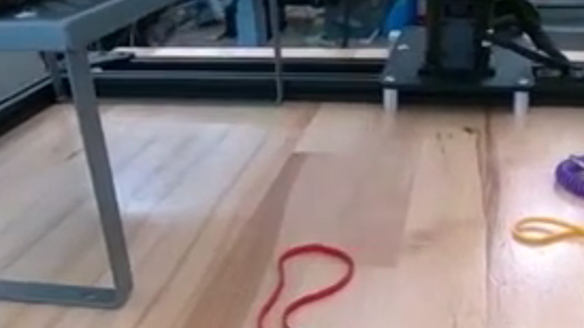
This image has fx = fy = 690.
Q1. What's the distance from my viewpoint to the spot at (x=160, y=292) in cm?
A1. 34.7

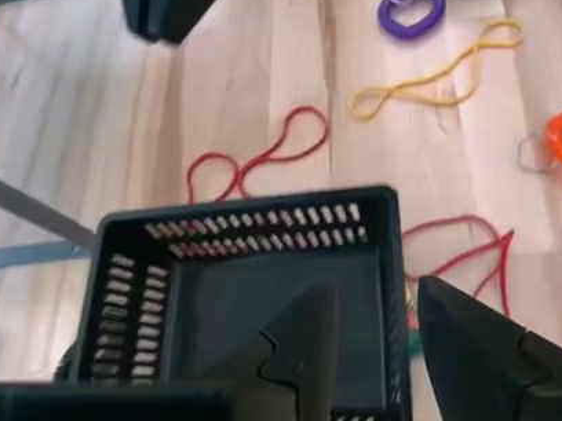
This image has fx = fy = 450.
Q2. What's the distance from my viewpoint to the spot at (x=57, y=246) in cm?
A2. 35.6

